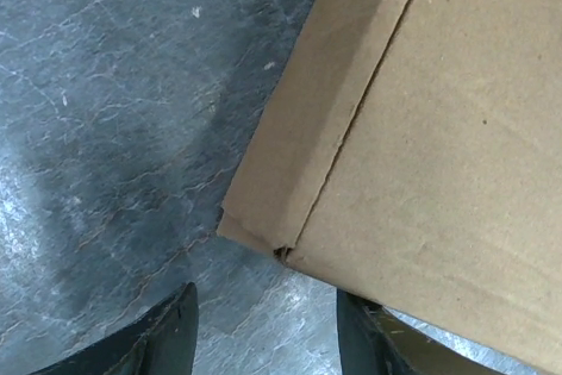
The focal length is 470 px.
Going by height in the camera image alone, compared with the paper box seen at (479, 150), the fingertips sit lower.
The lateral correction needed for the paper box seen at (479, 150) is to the right.
